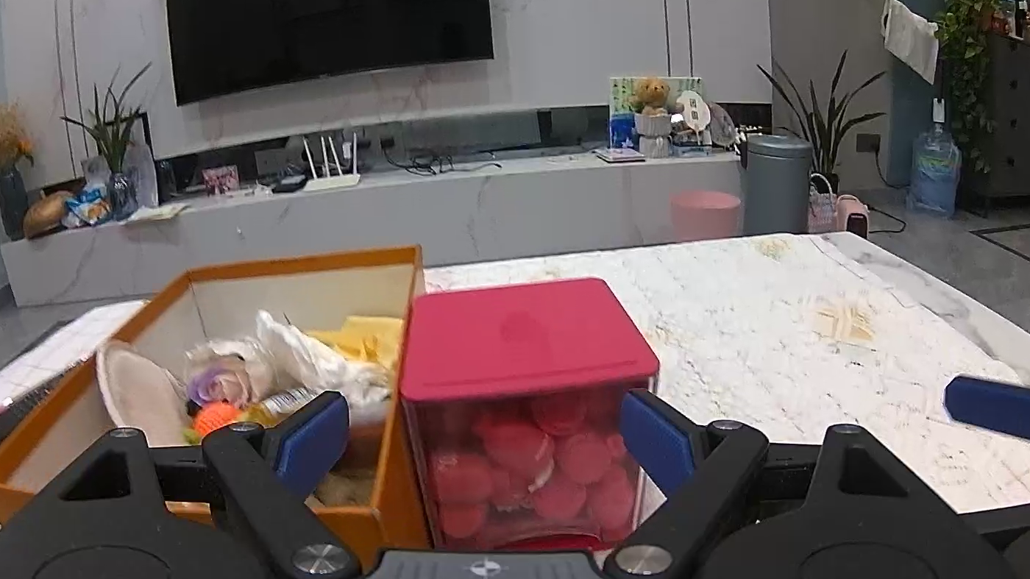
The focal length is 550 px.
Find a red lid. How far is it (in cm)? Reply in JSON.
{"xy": [545, 336], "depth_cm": 26.5}
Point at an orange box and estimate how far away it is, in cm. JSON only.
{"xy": [206, 303], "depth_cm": 42.2}
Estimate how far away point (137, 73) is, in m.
1.746
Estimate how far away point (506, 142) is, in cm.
198.6
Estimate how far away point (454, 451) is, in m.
0.247
